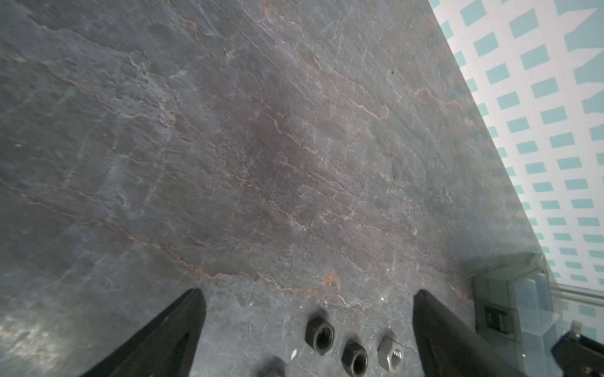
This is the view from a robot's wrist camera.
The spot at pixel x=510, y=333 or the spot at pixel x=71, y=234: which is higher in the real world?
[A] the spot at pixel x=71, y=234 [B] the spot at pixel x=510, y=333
B
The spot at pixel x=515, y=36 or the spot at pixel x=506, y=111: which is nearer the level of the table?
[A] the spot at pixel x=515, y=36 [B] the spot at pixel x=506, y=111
B
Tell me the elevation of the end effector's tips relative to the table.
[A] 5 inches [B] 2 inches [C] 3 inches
C
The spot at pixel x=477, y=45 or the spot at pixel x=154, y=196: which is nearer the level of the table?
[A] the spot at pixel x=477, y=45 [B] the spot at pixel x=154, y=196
B
